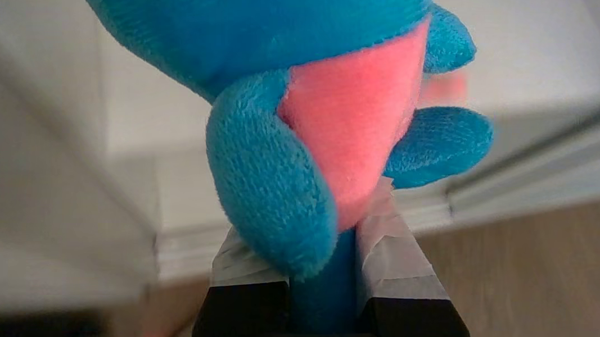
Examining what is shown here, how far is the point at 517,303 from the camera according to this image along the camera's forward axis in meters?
1.014

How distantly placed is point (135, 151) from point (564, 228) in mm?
1262

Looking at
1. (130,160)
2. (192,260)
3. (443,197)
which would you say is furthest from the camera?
(443,197)

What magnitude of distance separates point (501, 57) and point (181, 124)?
479 millimetres

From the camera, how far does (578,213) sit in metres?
1.184

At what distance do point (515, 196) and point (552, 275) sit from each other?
48.6cm

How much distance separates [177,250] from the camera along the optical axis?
0.780m

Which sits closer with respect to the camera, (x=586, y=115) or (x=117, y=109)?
(x=117, y=109)

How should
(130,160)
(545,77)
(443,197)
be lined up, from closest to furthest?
(130,160) < (545,77) < (443,197)

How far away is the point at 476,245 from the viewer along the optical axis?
1.049 metres

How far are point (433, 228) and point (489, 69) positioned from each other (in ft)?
1.654

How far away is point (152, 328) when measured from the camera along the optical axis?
30.34 inches

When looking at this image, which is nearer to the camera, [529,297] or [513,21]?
[513,21]

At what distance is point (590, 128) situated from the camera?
0.626 meters

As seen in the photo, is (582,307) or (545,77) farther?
(582,307)

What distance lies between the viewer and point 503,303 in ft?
3.289

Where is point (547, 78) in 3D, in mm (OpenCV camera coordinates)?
(369, -135, 571)

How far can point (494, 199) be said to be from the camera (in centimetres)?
82.3

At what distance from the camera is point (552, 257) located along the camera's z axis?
1.099 metres

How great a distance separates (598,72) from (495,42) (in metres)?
0.173

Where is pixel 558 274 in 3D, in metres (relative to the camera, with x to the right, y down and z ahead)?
(0.739, 0.307, 1.082)

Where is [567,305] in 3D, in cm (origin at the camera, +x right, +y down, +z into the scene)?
(74.5, 38.5, 105.1)

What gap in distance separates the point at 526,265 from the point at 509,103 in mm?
735
